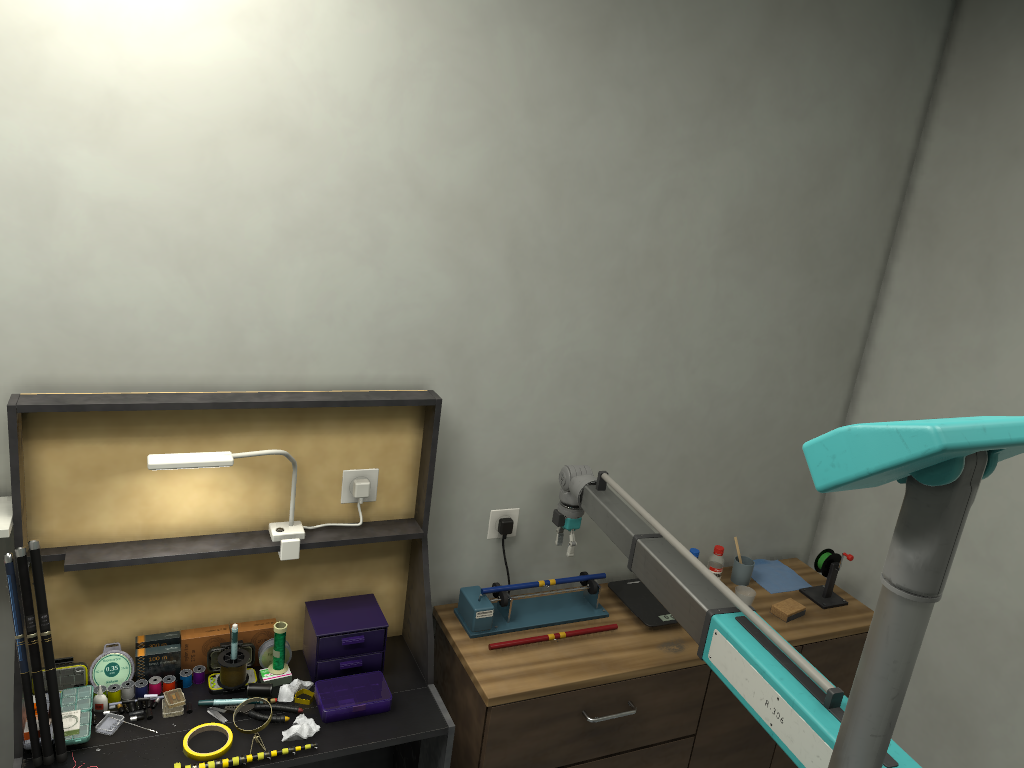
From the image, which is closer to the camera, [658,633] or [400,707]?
[400,707]

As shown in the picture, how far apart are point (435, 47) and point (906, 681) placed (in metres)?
1.391

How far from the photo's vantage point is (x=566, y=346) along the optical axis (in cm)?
196.8

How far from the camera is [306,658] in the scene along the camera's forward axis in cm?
183.7

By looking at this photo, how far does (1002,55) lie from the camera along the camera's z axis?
6.653 feet

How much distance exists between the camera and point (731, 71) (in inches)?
75.49

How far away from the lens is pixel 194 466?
1.478m

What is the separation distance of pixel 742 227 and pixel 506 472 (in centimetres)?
89.3

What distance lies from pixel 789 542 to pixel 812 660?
45.3 centimetres

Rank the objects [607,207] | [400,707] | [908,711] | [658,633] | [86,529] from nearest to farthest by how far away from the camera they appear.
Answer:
[86,529] → [400,707] → [607,207] → [658,633] → [908,711]

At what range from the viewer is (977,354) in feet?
6.864

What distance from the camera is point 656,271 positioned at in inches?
79.12

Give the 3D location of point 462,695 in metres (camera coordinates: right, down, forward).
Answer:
(-0.119, 0.747, 1.893)

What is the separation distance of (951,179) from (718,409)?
2.901 feet

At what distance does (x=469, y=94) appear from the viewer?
167.1 cm

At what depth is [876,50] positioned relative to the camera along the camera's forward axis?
207.9cm

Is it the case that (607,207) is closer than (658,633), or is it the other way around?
(607,207)

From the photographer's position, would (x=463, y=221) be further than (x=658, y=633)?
No

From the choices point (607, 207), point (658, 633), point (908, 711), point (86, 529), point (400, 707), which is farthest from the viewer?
point (908, 711)

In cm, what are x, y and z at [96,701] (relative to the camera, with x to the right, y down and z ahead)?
(-84.2, 64.4, 160.0)

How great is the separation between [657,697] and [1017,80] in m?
1.797

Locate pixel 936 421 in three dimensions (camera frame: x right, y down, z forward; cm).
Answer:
(40.9, 3.6, 76.0)

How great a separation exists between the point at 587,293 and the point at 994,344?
1079 mm
